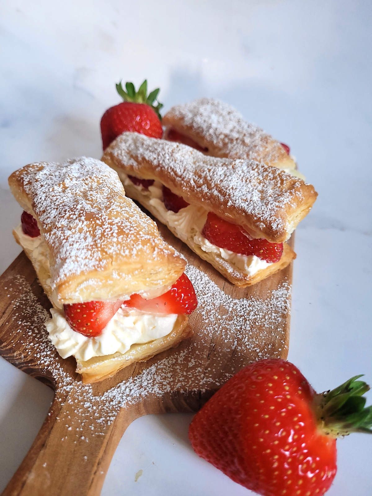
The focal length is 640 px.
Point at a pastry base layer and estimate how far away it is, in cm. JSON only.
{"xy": [216, 257], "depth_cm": 31.3}
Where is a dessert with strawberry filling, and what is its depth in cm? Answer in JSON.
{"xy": [100, 266], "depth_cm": 24.9}
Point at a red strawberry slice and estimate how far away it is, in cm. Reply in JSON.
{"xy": [239, 239], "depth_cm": 30.5}
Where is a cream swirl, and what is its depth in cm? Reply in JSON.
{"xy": [109, 335], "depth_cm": 26.1}
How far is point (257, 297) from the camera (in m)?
0.301
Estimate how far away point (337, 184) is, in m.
0.400
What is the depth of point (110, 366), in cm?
26.1
